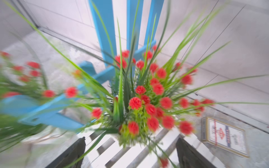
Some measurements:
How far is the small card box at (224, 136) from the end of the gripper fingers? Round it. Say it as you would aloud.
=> Twenty-six centimetres.
